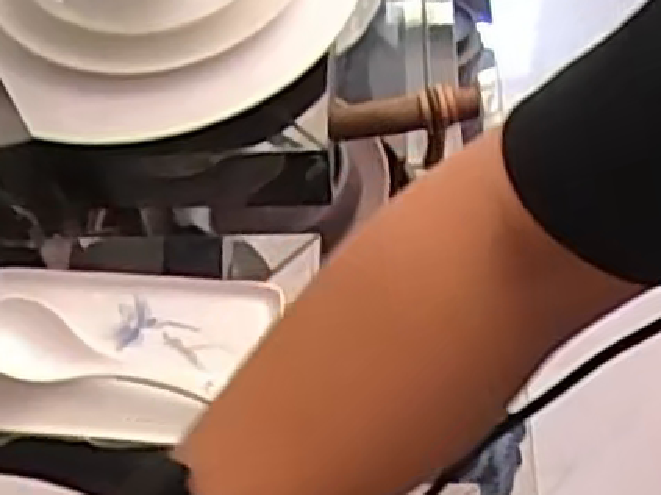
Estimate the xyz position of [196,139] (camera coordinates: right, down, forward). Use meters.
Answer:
(-0.071, -0.057, 0.579)

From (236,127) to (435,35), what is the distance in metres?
1.047

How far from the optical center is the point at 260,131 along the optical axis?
23.50 inches

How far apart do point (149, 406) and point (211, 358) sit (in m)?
0.038

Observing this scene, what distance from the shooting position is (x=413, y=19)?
146.3 centimetres

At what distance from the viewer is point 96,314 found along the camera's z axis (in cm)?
52.3

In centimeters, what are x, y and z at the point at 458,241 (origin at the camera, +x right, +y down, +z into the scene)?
(4.1, -0.2, 35.1)

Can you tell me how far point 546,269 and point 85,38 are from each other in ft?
1.096

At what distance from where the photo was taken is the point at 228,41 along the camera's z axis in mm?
591

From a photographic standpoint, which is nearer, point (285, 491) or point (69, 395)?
point (285, 491)

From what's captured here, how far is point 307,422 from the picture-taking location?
0.339 metres

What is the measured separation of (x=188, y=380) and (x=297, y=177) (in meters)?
0.156

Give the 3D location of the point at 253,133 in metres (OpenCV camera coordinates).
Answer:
(-0.042, -0.062, 0.594)

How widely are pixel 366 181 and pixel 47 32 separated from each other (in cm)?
29.7

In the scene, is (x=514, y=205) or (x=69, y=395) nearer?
(x=514, y=205)

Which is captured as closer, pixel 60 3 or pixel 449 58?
pixel 60 3

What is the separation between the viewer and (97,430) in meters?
0.490

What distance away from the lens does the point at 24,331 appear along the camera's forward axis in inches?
19.99

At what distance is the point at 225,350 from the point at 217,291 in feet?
0.103

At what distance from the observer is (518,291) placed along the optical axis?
34.7 cm

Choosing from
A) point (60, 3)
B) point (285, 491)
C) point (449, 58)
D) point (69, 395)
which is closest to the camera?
point (285, 491)

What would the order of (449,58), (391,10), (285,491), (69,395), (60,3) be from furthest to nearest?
(449,58) → (391,10) → (60,3) → (69,395) → (285,491)

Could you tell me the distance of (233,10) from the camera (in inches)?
23.33
